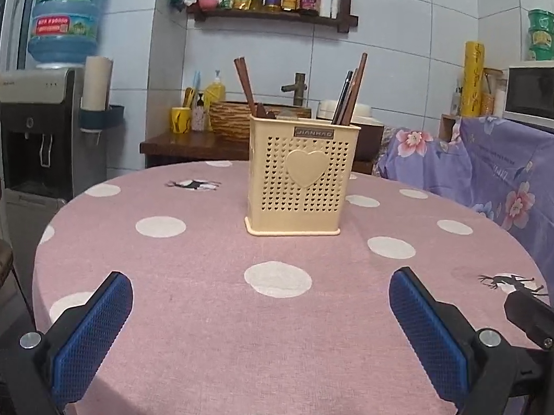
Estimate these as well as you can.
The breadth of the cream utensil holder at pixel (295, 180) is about 13.3 cm.
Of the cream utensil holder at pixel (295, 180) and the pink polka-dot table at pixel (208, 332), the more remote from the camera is the cream utensil holder.
